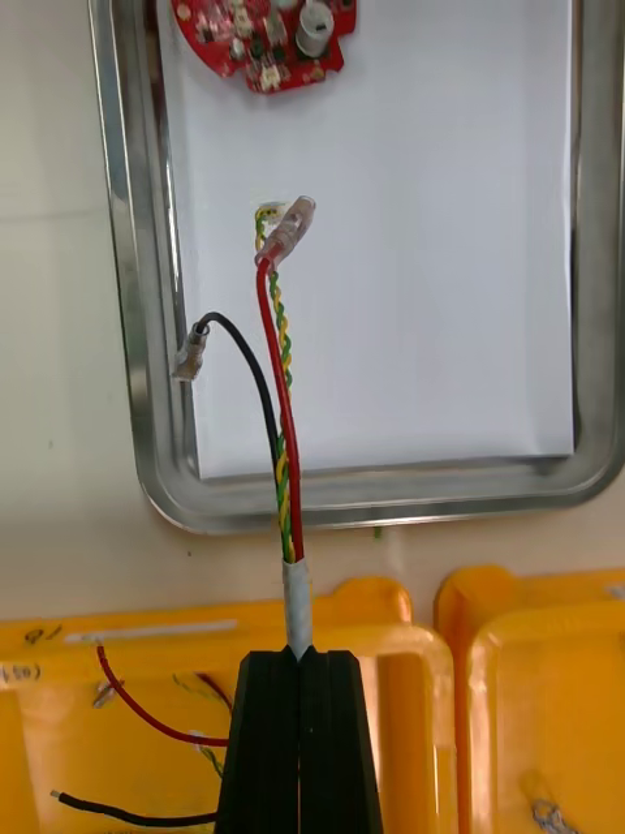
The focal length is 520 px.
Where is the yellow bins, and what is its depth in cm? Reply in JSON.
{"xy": [391, 627], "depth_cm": 24.0}
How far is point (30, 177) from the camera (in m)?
0.267
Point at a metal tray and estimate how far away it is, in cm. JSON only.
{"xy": [141, 431], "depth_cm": 25.7}
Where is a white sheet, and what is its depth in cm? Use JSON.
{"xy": [431, 259], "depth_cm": 27.6}
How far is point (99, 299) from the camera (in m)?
0.277
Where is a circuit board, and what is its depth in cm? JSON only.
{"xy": [267, 33], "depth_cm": 24.7}
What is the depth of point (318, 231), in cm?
27.2
